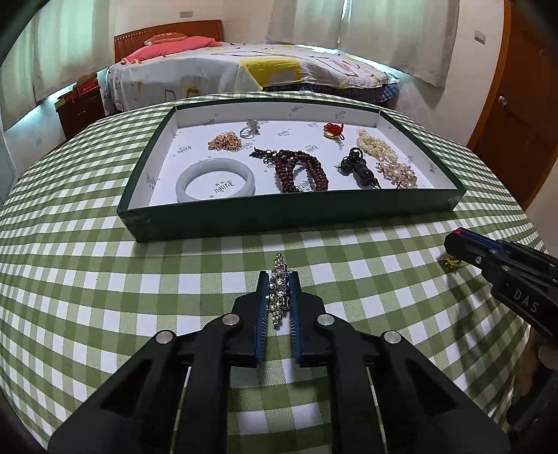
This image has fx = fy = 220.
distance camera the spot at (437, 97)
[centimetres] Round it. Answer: 105 cm
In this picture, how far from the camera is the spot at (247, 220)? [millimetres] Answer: 143 mm
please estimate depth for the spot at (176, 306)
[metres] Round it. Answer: 0.11 m
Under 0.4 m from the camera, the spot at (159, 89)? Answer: nope
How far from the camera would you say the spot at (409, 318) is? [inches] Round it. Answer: 5 in
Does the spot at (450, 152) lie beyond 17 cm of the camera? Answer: yep
